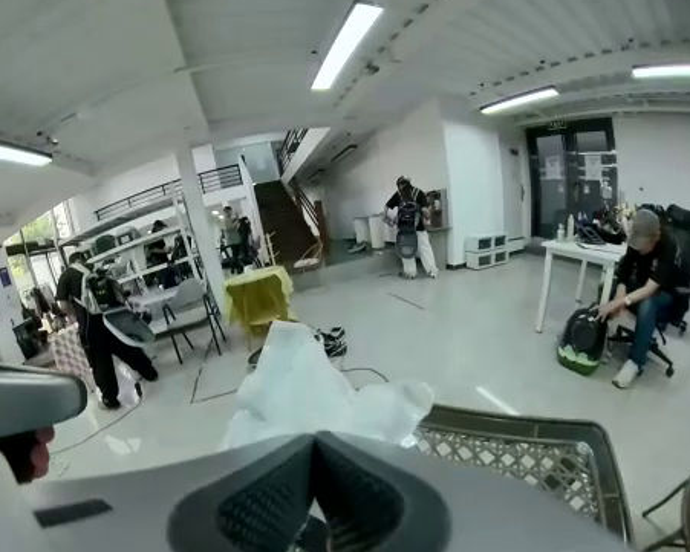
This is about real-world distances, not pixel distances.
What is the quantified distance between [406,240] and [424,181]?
1.416 m

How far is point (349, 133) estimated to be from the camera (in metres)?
4.942

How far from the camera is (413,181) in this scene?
14.131ft

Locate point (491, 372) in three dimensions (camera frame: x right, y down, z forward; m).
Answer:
(1.041, 0.620, 1.412)

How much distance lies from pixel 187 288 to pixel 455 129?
451.0 centimetres

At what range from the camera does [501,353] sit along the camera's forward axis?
1.591 meters

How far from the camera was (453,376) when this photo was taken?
143.7 centimetres

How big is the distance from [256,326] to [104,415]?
1.797 m

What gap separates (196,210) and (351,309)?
8.949ft

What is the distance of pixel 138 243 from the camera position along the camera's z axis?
2450mm

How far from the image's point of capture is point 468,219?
12.552 ft

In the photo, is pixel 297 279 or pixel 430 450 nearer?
pixel 430 450

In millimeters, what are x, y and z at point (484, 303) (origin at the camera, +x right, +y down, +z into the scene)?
(1604, 264, 2516)

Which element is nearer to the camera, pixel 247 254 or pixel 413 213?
pixel 413 213

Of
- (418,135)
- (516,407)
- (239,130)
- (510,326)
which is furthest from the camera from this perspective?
(418,135)

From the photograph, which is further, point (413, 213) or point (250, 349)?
point (413, 213)

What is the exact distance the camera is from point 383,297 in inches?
120.78

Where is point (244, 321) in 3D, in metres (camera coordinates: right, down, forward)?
(-0.986, 0.430, 2.098)

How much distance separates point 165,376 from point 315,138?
5002mm

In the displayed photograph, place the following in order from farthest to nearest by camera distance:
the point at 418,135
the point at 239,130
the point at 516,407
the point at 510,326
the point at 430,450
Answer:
the point at 418,135
the point at 239,130
the point at 510,326
the point at 516,407
the point at 430,450

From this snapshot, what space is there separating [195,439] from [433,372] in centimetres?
168.3

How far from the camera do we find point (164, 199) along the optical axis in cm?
254.8

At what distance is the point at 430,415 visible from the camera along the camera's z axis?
44.3 centimetres
